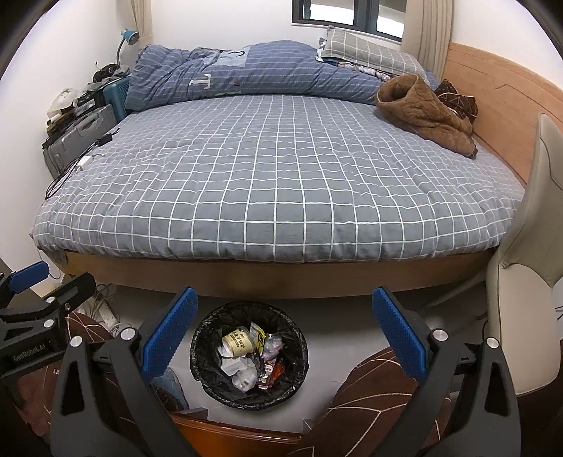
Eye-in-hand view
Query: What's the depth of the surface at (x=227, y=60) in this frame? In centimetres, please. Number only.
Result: 85.6
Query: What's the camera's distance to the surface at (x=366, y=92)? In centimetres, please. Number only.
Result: 91.8
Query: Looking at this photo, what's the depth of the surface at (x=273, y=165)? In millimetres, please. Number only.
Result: 473
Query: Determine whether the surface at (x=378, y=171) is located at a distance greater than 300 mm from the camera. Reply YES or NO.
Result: YES
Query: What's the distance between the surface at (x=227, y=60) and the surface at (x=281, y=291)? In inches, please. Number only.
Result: 44.6
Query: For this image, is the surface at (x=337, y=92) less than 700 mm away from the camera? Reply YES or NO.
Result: NO
